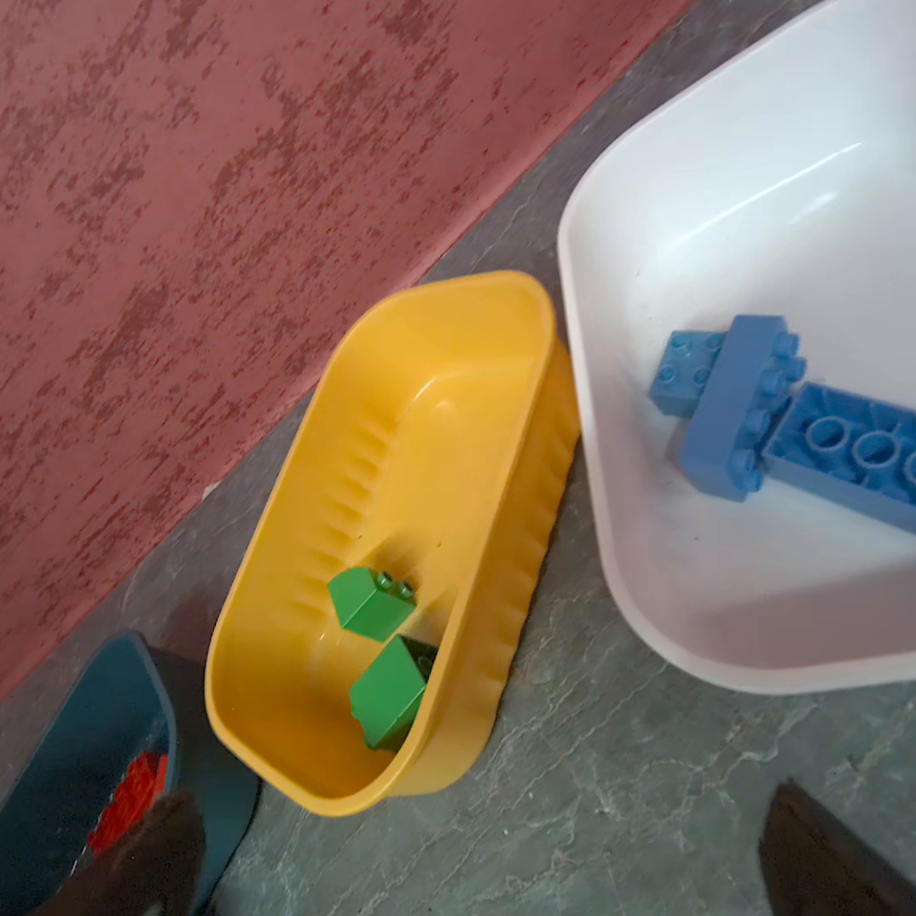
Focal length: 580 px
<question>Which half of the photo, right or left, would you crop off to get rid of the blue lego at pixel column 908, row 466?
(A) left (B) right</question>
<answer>(B)</answer>
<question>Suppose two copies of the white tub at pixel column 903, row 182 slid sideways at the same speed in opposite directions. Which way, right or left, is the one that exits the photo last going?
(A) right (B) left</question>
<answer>(B)</answer>
